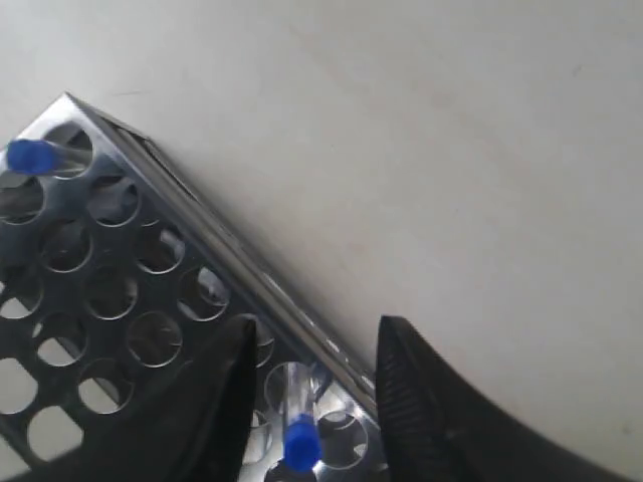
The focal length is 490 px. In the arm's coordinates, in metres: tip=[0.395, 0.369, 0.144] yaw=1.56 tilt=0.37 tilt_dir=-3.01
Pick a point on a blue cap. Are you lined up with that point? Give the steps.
Blue cap: pixel (302, 449)
Spot straight below the gripper: (329, 281)
Error right in the picture ≈ -0.006 m
Error up in the picture ≈ -0.038 m
Picture right, in the arm's axes = (cos(yaw), sin(yaw)) = (cos(1.56), sin(1.56)) = (0.011, 1.000)
Picture up, in the arm's axes = (-sin(yaw), cos(yaw)) = (-1.000, 0.011)
Move = error right × picture right + error up × picture up = -0.006 × (0.011, 1.000) + (-0.038) × (-1.000, 0.011) = (0.038, -0.006) m
Goal = tip + move = (0.395, 0.369) + (0.038, -0.006) = (0.433, 0.363) m
Length of the move = √(0.038² + (-0.006)²) = 0.038 m
Lined up (within 0.02 m)? 0.038 ≥ 0.02, so no
